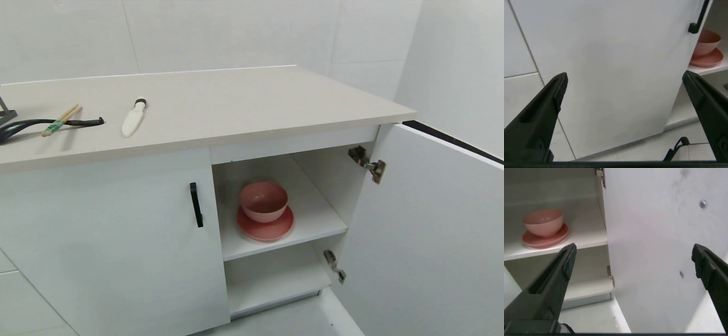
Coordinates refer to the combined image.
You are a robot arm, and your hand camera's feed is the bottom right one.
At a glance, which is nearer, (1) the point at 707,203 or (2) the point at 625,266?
(1) the point at 707,203

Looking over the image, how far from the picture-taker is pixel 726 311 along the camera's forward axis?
0.253 feet

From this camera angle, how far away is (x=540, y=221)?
60.7 cm

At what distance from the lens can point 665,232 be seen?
0.20 m

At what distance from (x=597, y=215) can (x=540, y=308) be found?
0.64 m

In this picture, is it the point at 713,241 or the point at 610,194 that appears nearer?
the point at 713,241

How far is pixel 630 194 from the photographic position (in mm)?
274

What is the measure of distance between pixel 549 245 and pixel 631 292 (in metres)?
0.33

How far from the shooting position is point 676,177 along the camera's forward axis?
0.16m

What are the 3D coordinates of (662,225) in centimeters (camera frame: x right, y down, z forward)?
(6.5, -3.6, 20.6)

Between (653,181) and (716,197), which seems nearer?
(716,197)

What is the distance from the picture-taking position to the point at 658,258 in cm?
23.8

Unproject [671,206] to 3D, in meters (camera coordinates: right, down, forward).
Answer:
(0.067, -0.055, 0.179)

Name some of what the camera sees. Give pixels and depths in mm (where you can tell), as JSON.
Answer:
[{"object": "darker coral plate", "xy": [545, 239], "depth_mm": 553}, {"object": "pale pink bowl", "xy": [543, 221]}]

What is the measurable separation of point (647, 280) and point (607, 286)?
45.4 centimetres

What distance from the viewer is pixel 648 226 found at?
24.5 cm

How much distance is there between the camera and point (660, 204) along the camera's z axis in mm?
198

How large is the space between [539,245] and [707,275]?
542mm
